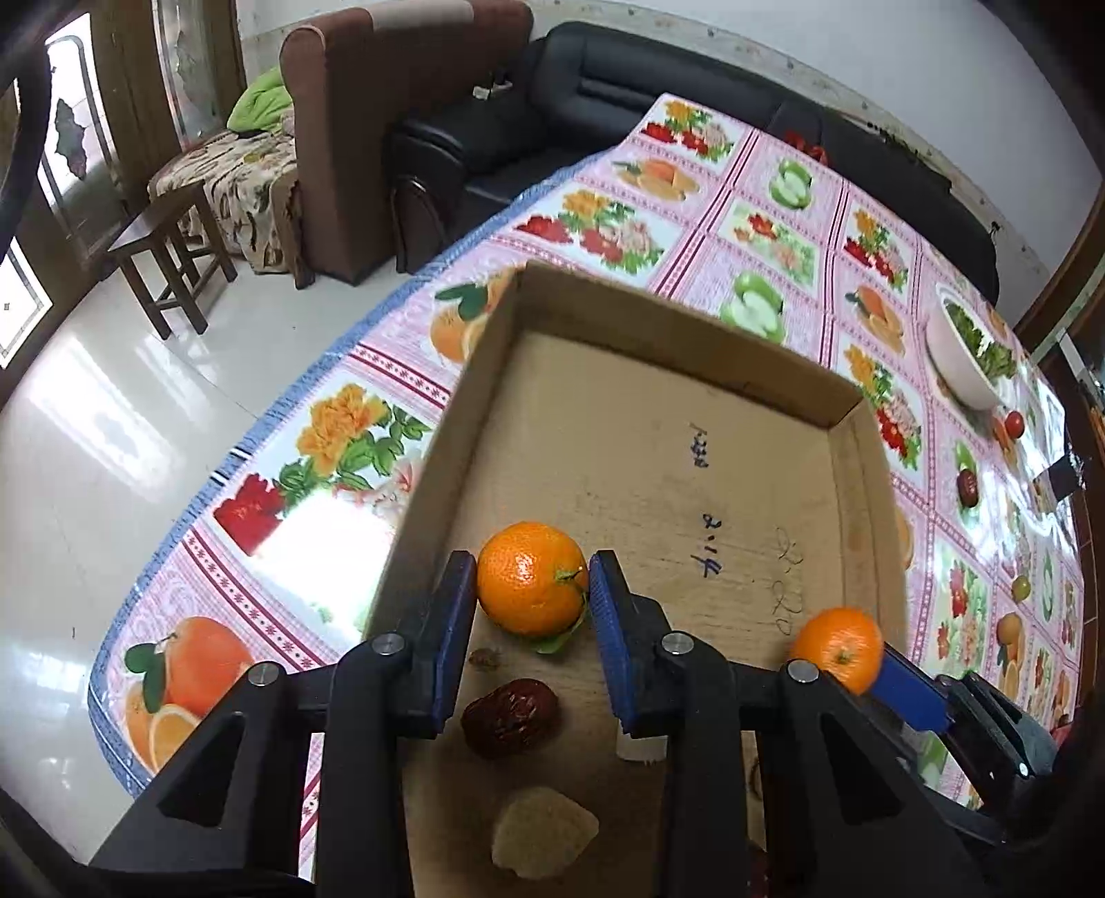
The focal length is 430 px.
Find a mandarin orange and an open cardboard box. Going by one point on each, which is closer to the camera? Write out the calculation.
Mandarin orange: pixel (531, 577), depth ~ 10.8 cm
Open cardboard box: pixel (662, 331), depth ~ 19.4 cm
Compare the depths: 10.8 < 19.4
Closer to the camera: mandarin orange
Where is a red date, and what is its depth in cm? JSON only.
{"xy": [511, 715], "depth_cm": 11.2}
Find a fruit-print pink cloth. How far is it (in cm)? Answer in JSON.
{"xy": [780, 235], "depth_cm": 31.2}
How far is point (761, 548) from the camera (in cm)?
16.7
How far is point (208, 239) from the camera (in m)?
1.140
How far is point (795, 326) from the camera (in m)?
0.253
